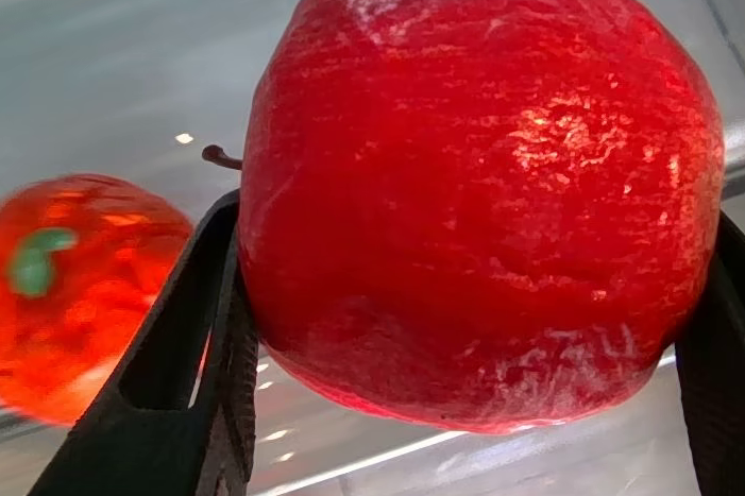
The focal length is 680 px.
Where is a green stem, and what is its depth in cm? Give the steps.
Location: (33, 262)
Opposite edges: (17, 293), (57, 227)
Span in the image = √((57 − 17)² + (293 − 227)²) = 77 px
Real span ≈ 2.1 cm
Distance = focal length × real span ÷ span in the image = 680 × 2.1 ÷ 77 = 18.5 cm
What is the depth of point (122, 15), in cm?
26.3
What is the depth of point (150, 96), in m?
0.26
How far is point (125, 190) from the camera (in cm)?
20.7
